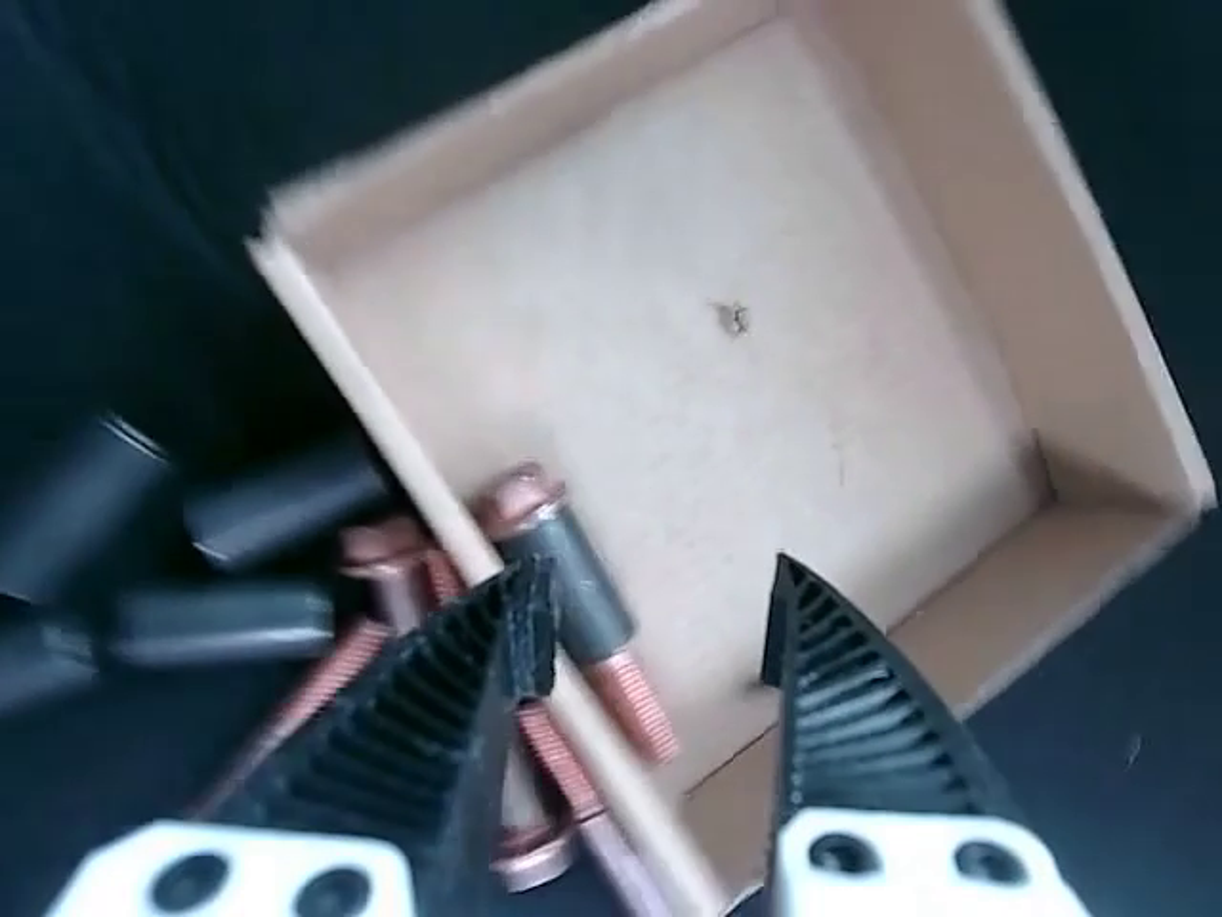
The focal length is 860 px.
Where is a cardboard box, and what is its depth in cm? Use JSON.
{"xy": [940, 415], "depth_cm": 24.3}
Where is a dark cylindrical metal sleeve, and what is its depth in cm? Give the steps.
Location: (226, 621)
Endpoints: (217, 584), (222, 661)
Apparent size = √((222 - 217)² + (661 - 584)²) = 77 px
Real size ≈ 1.6 cm
Distance from the camera = focal length × real size / apparent size = 860 × 1.6 / 77 = 17.9 cm
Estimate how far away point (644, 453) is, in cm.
21.6
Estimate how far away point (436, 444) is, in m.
0.200
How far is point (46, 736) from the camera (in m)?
0.178
